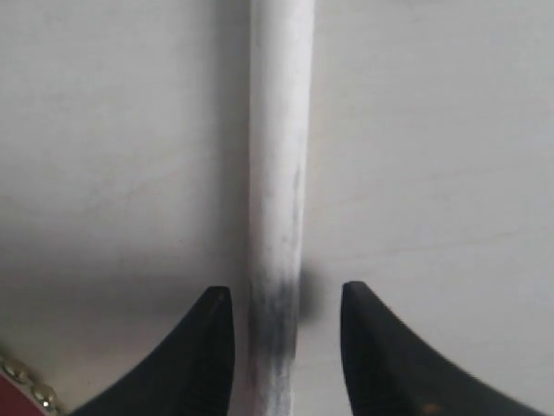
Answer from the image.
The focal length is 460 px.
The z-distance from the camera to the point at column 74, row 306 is 14 cm.
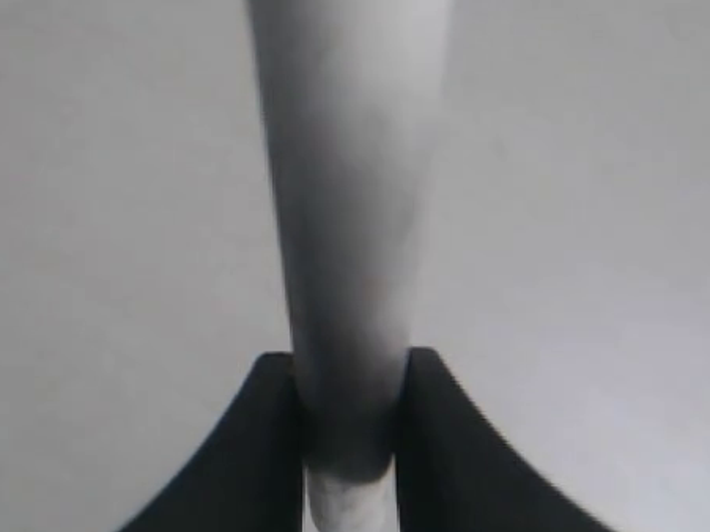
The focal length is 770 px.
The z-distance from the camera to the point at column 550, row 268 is 33 cm.
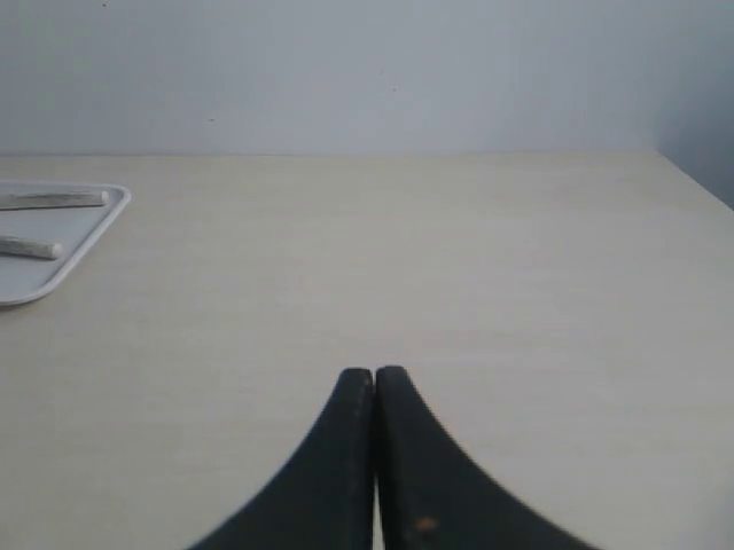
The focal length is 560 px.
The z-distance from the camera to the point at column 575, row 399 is 36 cm.
